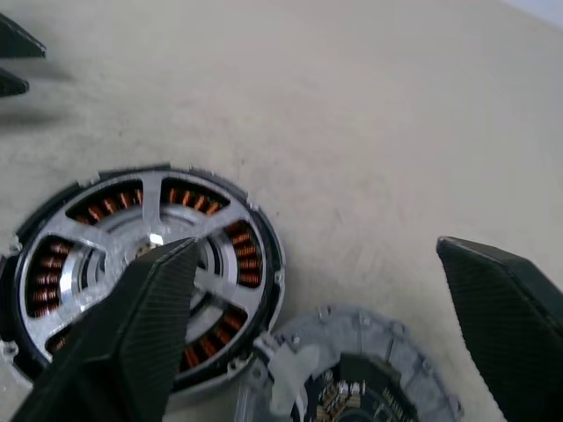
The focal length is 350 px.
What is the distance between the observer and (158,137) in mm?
200

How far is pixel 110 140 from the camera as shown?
0.630 ft

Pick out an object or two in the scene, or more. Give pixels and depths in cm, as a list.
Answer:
- lid (369, 338): 12.0 cm
- spoked rotor (151, 202): 13.7 cm

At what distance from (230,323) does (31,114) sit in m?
0.168

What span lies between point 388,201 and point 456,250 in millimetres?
113

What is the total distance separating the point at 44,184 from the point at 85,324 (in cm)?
13.5

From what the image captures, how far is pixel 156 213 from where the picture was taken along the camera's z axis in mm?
136

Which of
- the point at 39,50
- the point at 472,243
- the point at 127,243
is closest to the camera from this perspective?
the point at 472,243

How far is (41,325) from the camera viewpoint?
10.8cm

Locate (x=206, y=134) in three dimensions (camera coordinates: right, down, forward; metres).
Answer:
(-0.042, -0.045, 0.207)

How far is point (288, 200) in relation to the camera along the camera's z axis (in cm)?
18.8

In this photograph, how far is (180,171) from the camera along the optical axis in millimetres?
149

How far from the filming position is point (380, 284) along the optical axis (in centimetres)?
16.6

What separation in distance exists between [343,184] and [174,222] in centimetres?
10.5

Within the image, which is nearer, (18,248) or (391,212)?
(18,248)

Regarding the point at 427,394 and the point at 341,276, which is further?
the point at 341,276

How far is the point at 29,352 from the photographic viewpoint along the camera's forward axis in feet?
0.340

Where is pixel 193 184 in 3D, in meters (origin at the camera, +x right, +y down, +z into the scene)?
(-0.034, -0.011, 0.145)
